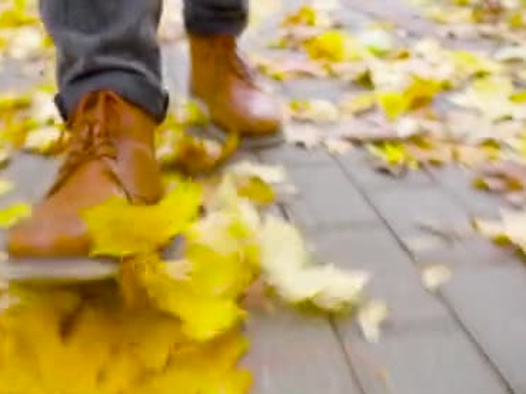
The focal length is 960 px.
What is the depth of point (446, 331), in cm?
90.7
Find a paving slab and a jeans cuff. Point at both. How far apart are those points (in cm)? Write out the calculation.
Paving slab: pixel (383, 273), depth: about 98.6 cm
Jeans cuff: pixel (119, 86), depth: about 107.8 cm
Gap across the image: about 34.4 cm
Depth gap = 107.8 - 98.6 = 9.2 cm
Straight-line distance = sqrt(gap across the image^2 + depth gap^2) = sqrt(34.4^2 + 9.2^2) = 35.6 cm
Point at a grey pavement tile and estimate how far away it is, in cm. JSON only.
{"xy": [435, 226], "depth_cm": 105.6}
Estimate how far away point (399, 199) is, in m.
1.113
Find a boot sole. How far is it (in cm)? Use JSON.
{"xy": [67, 267], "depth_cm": 94.8}
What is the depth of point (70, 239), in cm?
96.5
